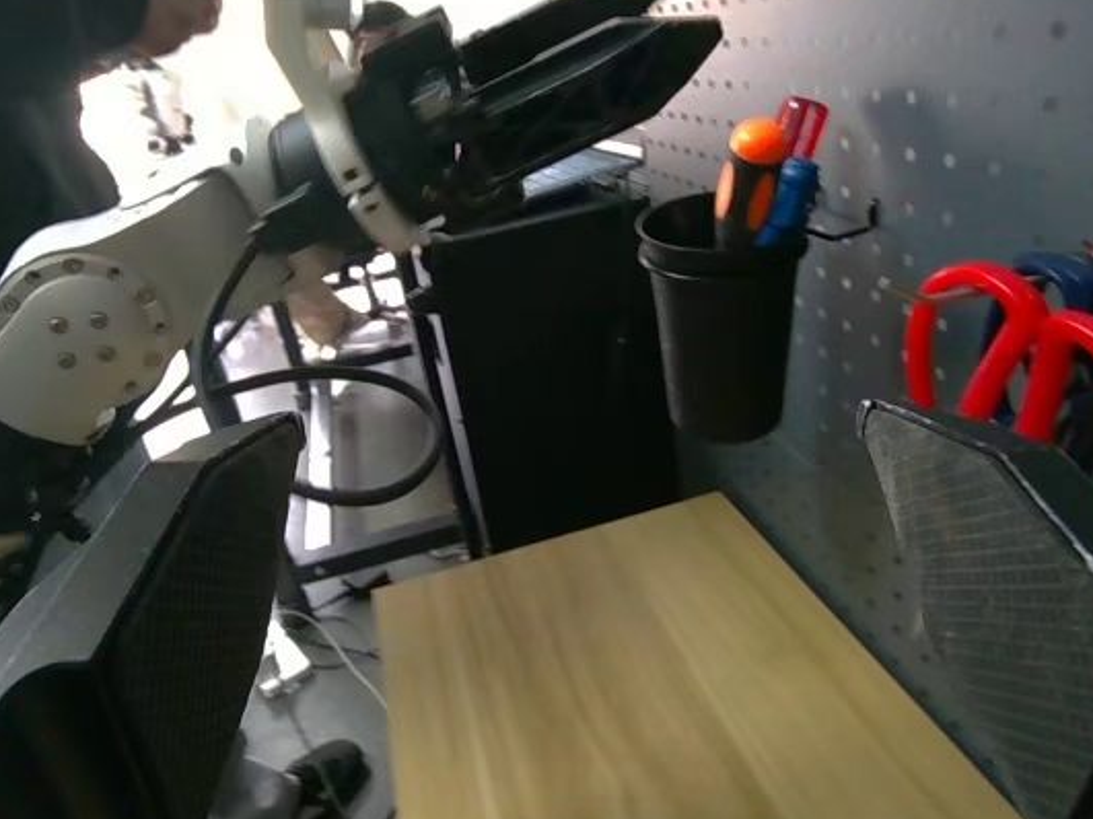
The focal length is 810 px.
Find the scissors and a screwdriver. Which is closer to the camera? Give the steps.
Scissors: at (1050, 336), depth ≈ 23.7 cm
Screwdriver: at (758, 149), depth ≈ 35.0 cm
Compare the depths: 23.7 < 35.0
Answer: scissors
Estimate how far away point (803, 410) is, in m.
0.511
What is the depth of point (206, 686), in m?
0.074
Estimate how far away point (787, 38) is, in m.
0.422
